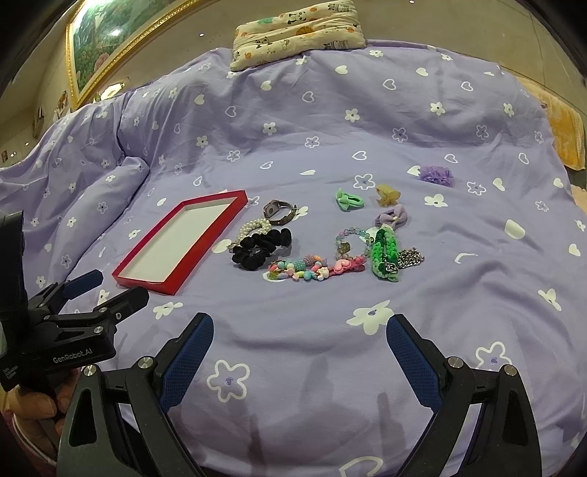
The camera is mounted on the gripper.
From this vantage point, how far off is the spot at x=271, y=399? 0.157 m
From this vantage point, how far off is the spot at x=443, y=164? 0.434 m
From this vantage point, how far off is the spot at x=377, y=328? 0.176 m
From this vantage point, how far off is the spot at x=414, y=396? 0.132 m
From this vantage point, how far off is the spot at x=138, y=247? 0.426 m
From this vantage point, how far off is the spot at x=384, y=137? 0.522 m
